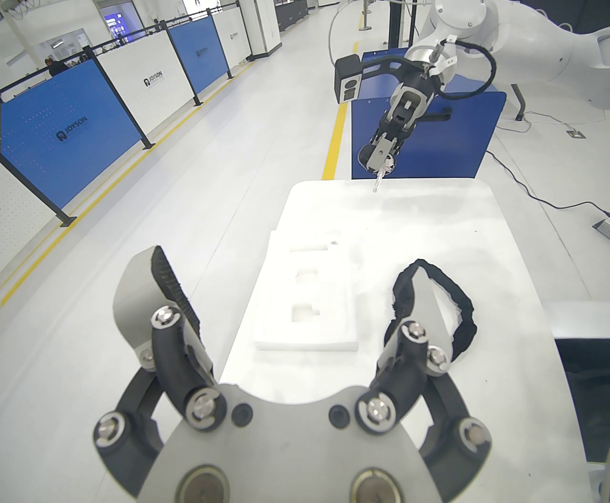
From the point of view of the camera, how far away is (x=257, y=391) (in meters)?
0.41

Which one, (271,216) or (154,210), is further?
(154,210)

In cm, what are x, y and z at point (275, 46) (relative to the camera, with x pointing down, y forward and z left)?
(-483.9, 504.5, 37.8)

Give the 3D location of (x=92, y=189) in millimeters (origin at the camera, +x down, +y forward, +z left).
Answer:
(-754, 2504, 2284)

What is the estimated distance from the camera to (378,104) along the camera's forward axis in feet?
2.13

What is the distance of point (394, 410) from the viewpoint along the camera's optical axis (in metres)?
0.06

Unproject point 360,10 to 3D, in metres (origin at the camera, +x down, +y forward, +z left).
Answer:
(-6.349, 5.450, -1.801)

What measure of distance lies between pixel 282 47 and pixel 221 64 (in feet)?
6.52

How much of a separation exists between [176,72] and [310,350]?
4.46m

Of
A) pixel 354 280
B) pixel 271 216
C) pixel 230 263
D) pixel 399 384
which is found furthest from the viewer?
pixel 271 216

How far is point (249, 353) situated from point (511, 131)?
270.4cm

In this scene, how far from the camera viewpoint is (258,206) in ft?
5.71

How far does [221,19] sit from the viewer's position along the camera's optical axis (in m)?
4.00

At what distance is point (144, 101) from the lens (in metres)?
2.87

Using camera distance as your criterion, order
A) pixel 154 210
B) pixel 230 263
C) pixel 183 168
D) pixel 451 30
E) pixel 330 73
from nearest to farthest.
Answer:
pixel 451 30 < pixel 230 263 < pixel 154 210 < pixel 183 168 < pixel 330 73

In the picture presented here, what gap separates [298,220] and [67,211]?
2873mm

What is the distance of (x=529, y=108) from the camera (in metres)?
1.99

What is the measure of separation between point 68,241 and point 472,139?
290.2 cm

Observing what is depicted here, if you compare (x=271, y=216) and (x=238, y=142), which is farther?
(x=238, y=142)

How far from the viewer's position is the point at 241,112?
3085 millimetres

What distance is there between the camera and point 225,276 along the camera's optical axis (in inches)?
54.36

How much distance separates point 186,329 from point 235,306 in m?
1.22

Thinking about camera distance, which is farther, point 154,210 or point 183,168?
point 183,168
